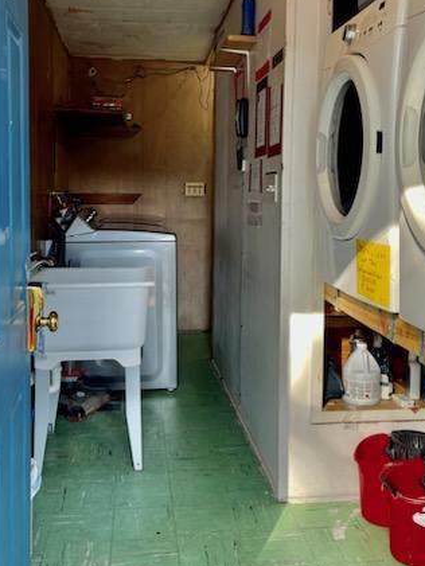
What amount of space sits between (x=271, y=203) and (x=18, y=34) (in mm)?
1341

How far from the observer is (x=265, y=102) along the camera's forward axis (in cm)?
246

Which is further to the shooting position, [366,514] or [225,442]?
[225,442]

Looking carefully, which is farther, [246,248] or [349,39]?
[246,248]

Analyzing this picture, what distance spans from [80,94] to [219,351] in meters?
2.37

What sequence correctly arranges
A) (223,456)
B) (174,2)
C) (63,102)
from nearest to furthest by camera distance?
1. (223,456)
2. (174,2)
3. (63,102)

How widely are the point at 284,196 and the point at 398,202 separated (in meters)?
0.84

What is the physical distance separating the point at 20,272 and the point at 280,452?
1.41 metres

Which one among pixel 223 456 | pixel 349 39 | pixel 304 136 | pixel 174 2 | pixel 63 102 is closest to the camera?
pixel 349 39

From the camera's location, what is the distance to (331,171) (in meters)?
1.88

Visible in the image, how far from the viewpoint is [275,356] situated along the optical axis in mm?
2381

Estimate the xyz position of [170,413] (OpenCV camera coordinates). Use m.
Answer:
(-0.23, 0.71, 3.21)

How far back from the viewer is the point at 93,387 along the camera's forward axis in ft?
10.9

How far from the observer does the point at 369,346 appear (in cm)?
239

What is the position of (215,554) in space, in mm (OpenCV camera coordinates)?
(12, 907, 2019)

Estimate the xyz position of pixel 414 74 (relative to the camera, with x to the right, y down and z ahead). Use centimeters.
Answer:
(45, -47, 124)

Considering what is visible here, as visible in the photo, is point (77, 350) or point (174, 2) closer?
point (77, 350)

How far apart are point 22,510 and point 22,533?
0.05 m

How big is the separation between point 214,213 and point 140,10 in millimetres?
1539

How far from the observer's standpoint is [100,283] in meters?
2.49

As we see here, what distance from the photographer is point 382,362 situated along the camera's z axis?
2.37m

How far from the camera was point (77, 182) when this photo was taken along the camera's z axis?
4627 millimetres

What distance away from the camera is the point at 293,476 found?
233cm
